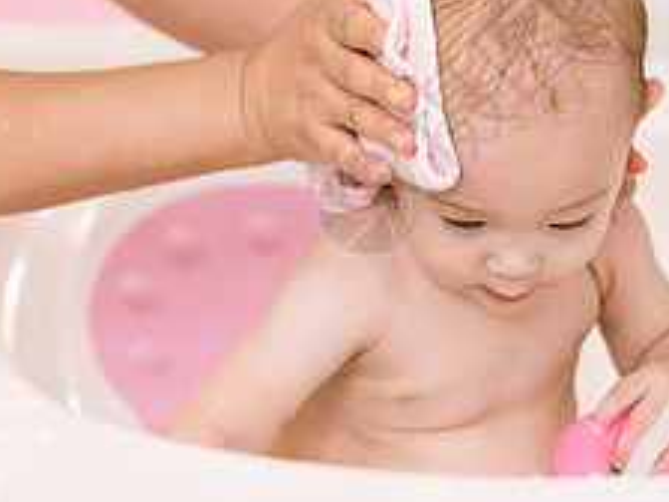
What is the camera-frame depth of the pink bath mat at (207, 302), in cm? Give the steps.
Opposite edges: (303, 186), (118, 397)
Real size across the line of sight ≈ 17.6 cm
Apparent size = sqrt((303 - 118)^2 + (397 - 186)^2) = 281 px
Focal length ≈ 3160 px
Depth = focal length * real size / apparent size = 3160 * 17.6 / 281 = 197.9 cm
